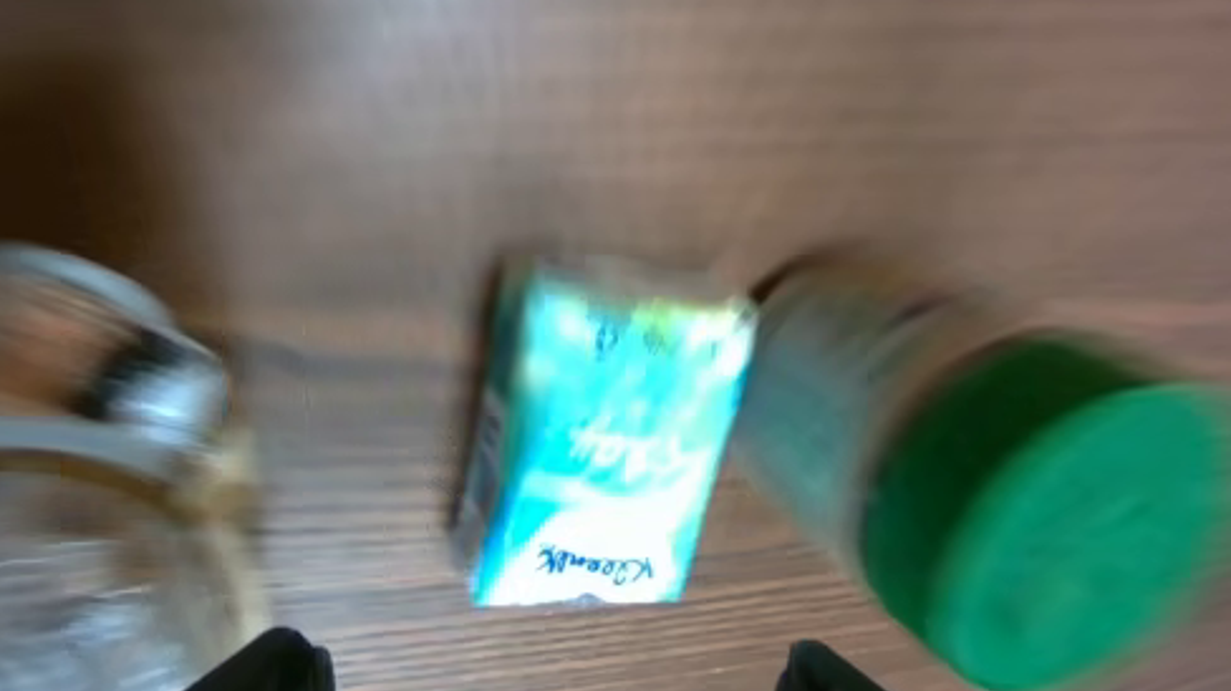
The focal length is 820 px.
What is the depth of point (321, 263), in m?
0.17
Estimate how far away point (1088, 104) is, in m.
0.21
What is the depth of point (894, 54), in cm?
18.5
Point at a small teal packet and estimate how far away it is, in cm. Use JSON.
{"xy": [621, 339], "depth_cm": 16.0}
